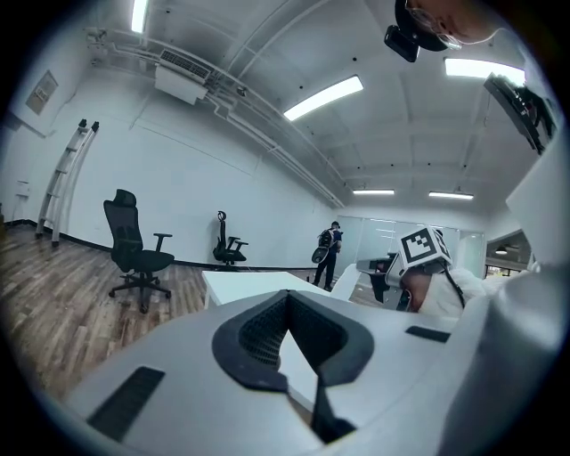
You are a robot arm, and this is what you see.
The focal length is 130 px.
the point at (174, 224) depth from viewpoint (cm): 192.3
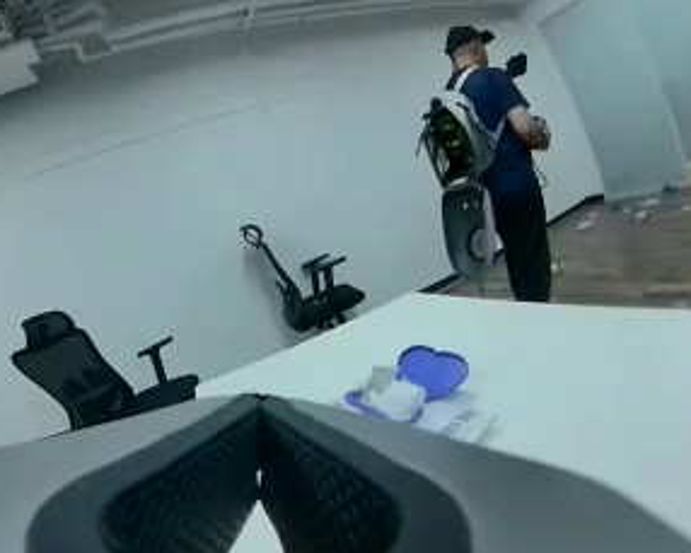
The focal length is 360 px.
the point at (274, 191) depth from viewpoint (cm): 287.4
